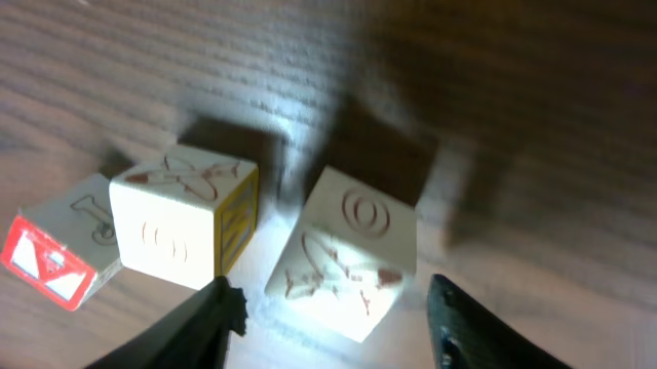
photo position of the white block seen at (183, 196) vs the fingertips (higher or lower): higher
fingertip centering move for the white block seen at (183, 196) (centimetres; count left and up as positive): [4, 3]
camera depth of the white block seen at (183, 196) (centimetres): 9
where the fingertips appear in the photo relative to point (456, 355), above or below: above
